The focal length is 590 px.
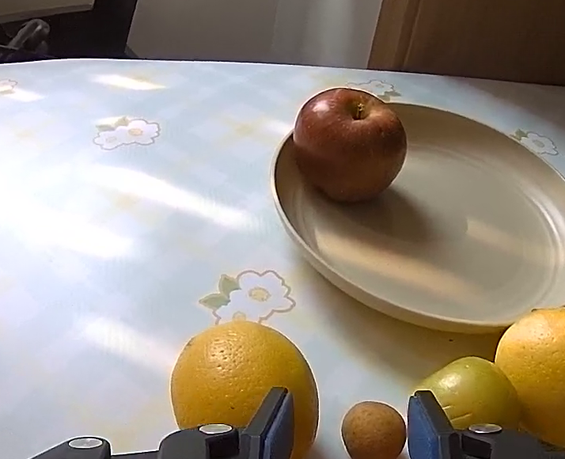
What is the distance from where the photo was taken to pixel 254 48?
1165mm

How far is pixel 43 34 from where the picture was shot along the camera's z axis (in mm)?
597

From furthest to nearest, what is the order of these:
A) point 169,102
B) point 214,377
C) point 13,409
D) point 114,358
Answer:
1. point 169,102
2. point 114,358
3. point 13,409
4. point 214,377

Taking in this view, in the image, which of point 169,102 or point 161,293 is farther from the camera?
point 169,102

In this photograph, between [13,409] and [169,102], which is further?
[169,102]

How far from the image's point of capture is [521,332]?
9.47 inches

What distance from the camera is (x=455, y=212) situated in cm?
35.8

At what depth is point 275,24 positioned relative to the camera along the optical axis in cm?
112.3

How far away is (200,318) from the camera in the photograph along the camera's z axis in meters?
0.28

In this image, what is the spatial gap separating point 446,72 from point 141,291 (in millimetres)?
402

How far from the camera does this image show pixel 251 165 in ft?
1.24

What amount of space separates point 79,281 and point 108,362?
0.05 meters

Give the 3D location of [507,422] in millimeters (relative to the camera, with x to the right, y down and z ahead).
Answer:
(89, 77, 217)

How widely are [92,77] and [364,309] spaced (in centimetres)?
29.6

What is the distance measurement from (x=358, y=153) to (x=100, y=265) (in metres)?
0.15

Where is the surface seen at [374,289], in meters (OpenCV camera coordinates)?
(0.048, 0.031, 0.306)

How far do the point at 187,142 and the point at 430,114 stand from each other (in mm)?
169

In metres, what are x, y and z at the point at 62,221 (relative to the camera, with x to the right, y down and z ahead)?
(-0.126, -0.006, 0.324)

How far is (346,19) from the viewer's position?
70.5 cm

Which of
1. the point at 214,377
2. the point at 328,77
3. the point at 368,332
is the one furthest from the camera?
the point at 328,77

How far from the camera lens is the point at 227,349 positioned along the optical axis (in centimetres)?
20.9

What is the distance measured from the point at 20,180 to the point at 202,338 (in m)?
0.20

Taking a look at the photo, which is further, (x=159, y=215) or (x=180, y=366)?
(x=159, y=215)
